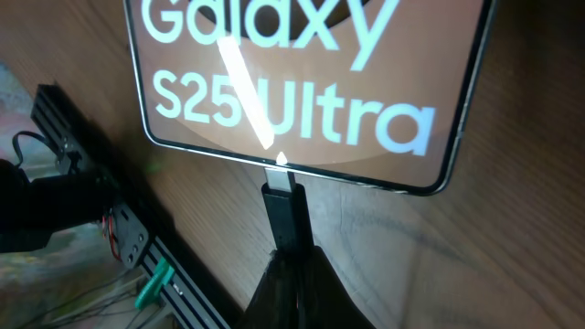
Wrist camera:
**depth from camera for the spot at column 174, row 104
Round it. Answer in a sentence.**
From where the picture was taken, the spot at column 174, row 104 is about 0.08 m away.

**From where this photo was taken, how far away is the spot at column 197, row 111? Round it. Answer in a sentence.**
The image puts the spot at column 197, row 111 at a depth of 0.08 m.

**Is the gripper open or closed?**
The gripper looks closed, with its tips together at the edge of the sign.

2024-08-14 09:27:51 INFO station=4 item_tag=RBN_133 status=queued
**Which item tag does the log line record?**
The log line records the item tag RBN_133.

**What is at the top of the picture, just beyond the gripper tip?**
A rounded sign or card with white lettering

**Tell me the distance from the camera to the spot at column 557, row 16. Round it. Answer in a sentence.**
The spot at column 557, row 16 lies at roughly 0.17 m from the camera.

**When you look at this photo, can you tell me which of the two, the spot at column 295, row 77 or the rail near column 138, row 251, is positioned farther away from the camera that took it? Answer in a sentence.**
When the spot at column 295, row 77 and the rail near column 138, row 251 are compared by camera distance, the farther is the rail near column 138, row 251.

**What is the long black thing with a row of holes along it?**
It looks like a black metal rail or bar with holes in it.

